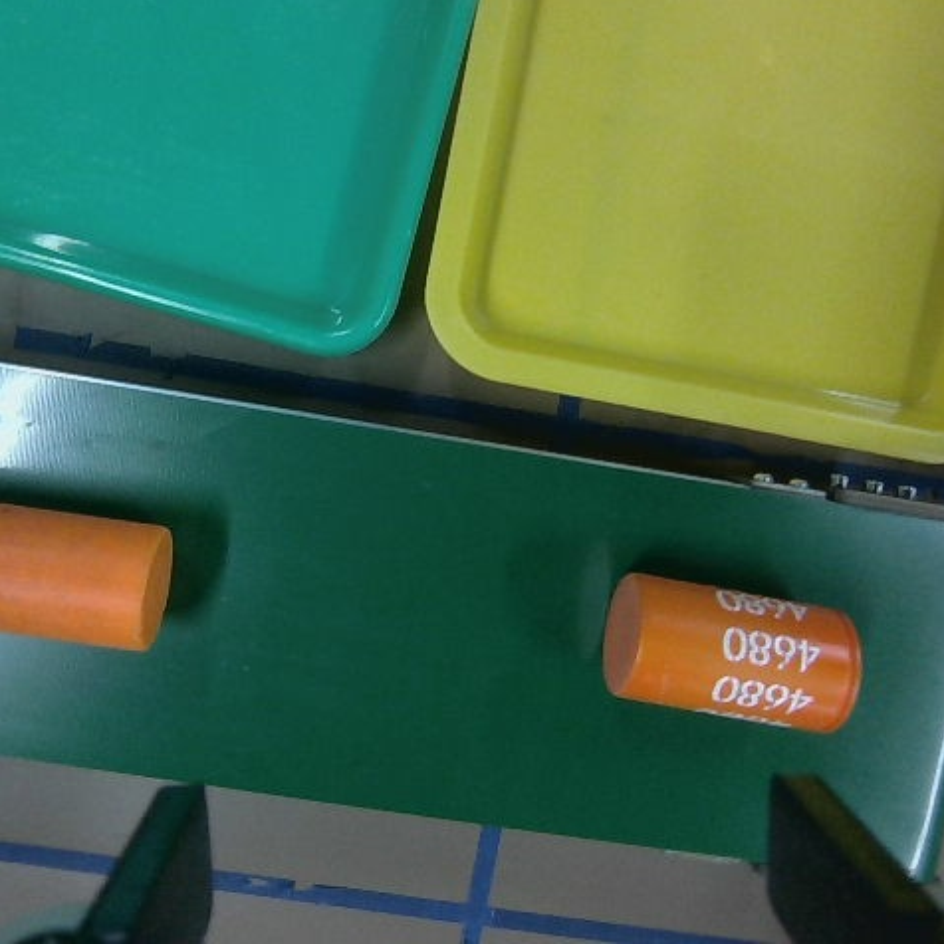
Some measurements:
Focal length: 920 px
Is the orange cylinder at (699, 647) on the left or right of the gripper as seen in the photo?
right
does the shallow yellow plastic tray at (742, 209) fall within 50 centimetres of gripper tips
yep
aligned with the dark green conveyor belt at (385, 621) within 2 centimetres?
nope
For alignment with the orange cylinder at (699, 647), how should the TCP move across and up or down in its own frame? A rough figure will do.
right by 9 centimetres, then down by 2 centimetres
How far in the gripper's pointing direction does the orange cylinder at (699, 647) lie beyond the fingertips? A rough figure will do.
16 centimetres
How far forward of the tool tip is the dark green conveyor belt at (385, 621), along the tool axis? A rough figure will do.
19 centimetres
